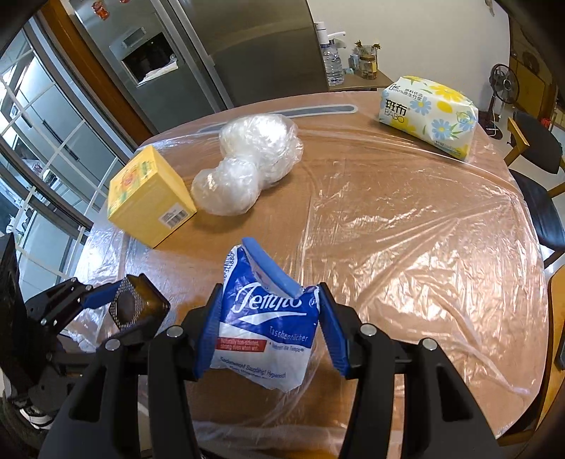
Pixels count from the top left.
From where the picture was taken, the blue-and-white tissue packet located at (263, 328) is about 98 mm away.
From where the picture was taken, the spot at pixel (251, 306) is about 102 mm away.
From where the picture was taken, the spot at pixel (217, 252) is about 205 mm away.
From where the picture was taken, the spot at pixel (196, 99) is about 788 mm away.
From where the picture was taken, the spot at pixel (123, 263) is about 245 mm away.
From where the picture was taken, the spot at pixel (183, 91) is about 743 mm away.
